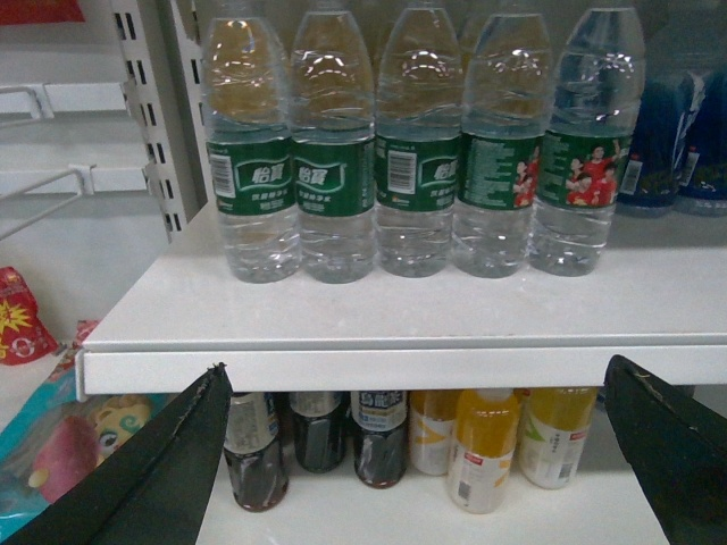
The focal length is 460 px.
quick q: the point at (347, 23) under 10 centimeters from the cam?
no
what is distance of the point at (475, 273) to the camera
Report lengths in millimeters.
Roughly 384 millimeters from the viewpoint.
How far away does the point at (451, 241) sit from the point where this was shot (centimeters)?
It's roughly 38.8 centimeters from the lens.
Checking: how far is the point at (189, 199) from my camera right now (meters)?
About 0.637 meters.
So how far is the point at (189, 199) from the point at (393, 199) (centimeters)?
Best guess: 39.6 centimeters.
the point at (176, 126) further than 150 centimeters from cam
no
